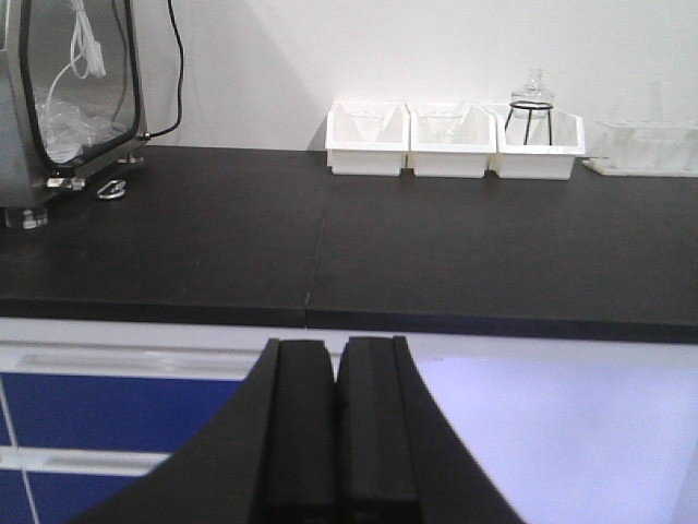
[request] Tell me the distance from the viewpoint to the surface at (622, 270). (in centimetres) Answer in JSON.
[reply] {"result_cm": 64.8}
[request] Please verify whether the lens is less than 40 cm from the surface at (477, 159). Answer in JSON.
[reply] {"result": false}
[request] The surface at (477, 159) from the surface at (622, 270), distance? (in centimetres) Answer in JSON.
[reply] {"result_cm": 40.7}
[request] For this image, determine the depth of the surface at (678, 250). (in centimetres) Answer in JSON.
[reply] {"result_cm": 70.5}
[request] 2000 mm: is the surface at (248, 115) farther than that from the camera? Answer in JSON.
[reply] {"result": false}
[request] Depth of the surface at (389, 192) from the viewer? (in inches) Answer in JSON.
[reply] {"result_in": 36.5}
